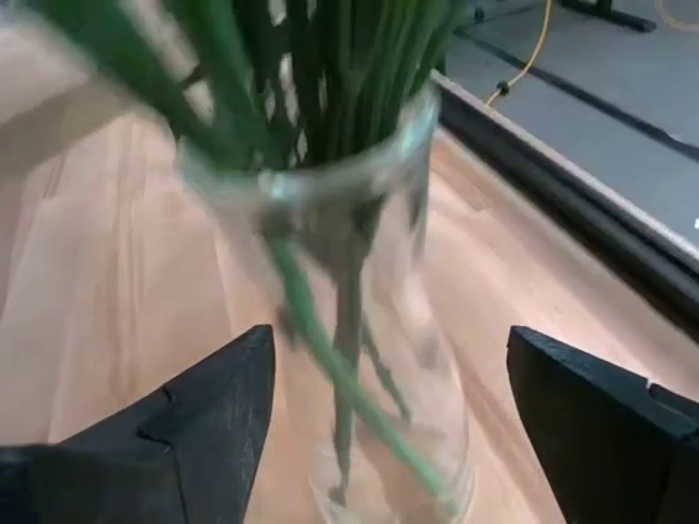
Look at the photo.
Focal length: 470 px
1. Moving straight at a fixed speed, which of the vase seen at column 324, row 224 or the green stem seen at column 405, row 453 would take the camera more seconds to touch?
The green stem.
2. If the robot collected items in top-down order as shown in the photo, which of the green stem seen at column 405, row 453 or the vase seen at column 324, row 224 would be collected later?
The green stem.
